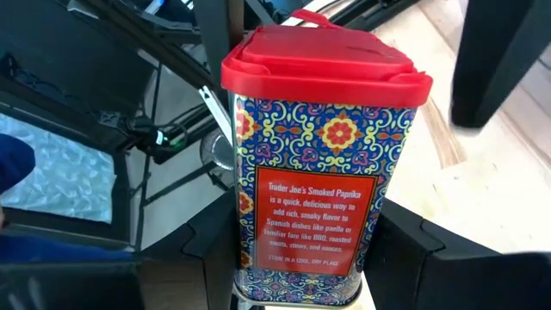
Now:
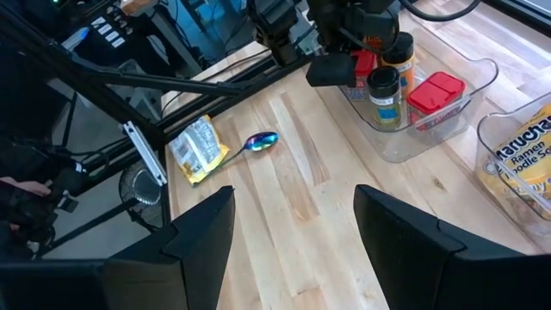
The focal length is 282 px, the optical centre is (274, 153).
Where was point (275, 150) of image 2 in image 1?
hidden
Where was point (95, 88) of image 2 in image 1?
[168, 49]
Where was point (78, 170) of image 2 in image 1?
[160, 138]
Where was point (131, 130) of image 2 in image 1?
[206, 95]
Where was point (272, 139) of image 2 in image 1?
hidden
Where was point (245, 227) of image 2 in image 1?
hidden
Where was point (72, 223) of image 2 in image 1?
[162, 182]
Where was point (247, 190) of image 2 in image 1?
hidden
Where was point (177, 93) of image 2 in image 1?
hidden
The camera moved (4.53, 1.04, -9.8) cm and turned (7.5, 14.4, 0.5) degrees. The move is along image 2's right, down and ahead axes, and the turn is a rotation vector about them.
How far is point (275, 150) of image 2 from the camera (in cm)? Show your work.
In image 1: hidden, so can't triangulate
Estimated depth: about 54.1 cm
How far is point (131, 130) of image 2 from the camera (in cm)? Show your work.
In image 1: (206, 95)
Lens distortion: small
Without the rotation = (206, 95) rotated by (-7.5, -14.4, -0.5) degrees = (126, 130)
Parallax in x = 126 - 131 = -5 px, too small to triangulate
Estimated depth: about 60.4 cm
